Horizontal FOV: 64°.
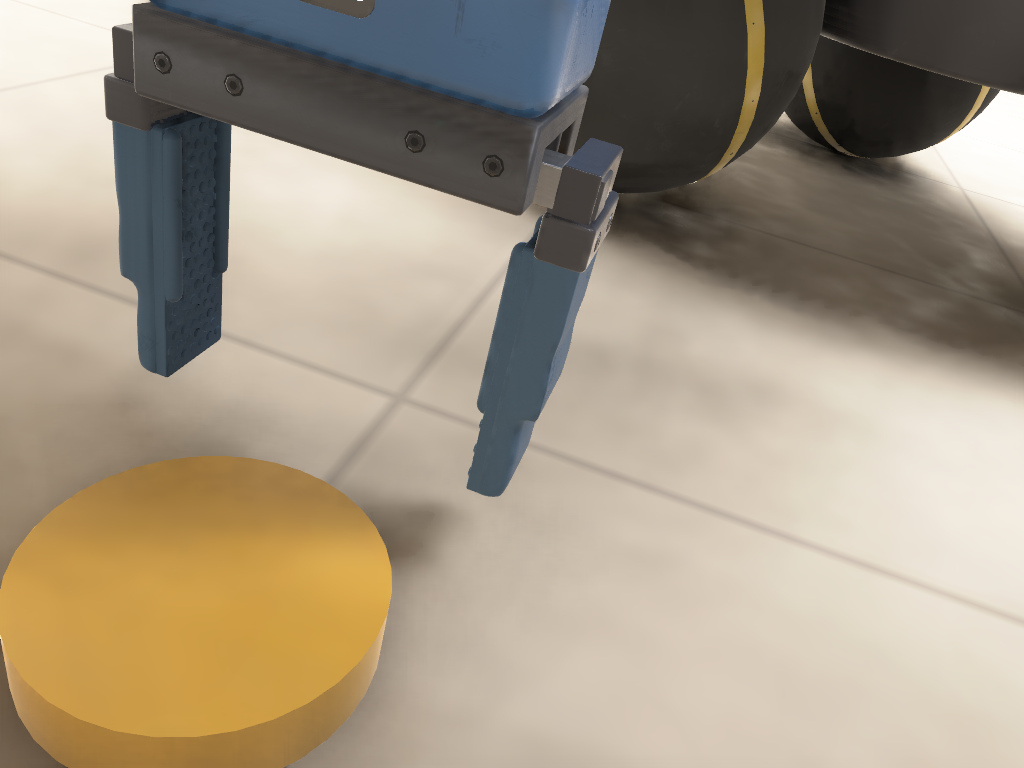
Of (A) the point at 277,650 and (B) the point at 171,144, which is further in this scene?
(B) the point at 171,144

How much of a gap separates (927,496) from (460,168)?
9.82 inches

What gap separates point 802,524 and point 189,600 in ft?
0.68

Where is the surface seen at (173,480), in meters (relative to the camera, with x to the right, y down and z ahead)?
(-0.089, 0.025, 0.216)

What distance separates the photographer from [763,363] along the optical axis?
0.39 meters

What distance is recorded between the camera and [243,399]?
0.930ft

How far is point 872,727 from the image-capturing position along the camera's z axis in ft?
0.73

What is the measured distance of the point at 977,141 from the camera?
1043 millimetres

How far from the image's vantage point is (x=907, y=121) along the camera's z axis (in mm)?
713

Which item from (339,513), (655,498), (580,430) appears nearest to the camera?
(339,513)

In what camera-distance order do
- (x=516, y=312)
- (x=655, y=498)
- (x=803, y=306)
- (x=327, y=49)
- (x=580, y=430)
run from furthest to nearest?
(x=803, y=306), (x=580, y=430), (x=655, y=498), (x=516, y=312), (x=327, y=49)

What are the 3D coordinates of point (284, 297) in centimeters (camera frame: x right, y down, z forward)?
(-9.7, -3.7, 34.7)

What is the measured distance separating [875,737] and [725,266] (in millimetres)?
316

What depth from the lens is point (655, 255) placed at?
0.48 meters

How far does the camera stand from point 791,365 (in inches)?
15.61

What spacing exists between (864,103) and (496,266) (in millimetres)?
466

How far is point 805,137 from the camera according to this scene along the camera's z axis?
84.0 centimetres

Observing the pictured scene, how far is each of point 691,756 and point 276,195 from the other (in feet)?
1.13

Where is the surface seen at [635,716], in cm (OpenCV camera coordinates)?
(3.2, 8.5, 21.0)

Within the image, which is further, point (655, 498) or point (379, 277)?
point (379, 277)

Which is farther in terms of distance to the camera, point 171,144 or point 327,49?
point 171,144

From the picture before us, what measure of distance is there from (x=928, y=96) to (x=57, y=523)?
28.82 inches

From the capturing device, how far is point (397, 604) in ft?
0.73
